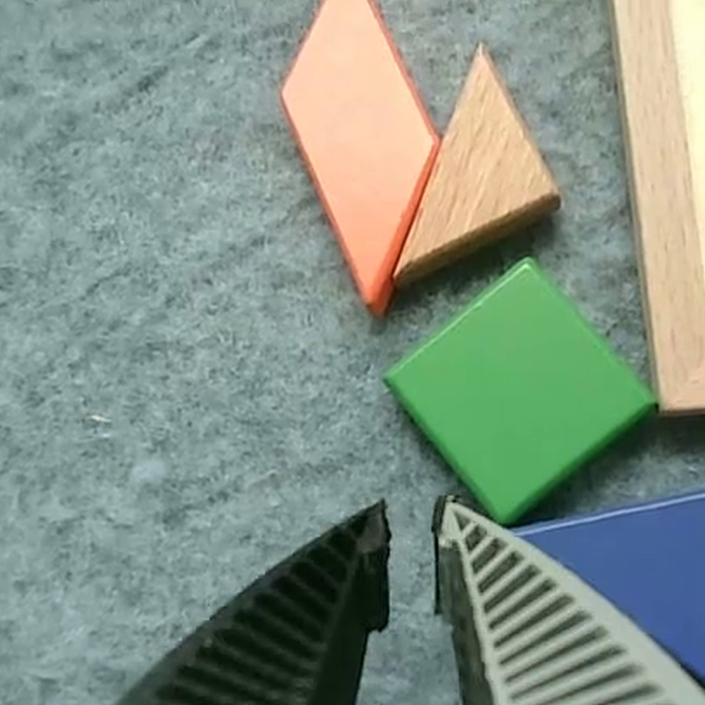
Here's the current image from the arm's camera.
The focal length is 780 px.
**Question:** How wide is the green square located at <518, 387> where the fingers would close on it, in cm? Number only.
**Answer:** 3.5

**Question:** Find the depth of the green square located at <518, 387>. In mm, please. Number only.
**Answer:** 139

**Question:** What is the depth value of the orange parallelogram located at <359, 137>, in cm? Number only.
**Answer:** 15.1

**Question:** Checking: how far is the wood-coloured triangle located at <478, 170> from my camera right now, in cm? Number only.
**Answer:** 14.6

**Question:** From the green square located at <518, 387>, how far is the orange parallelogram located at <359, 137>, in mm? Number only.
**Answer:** 58

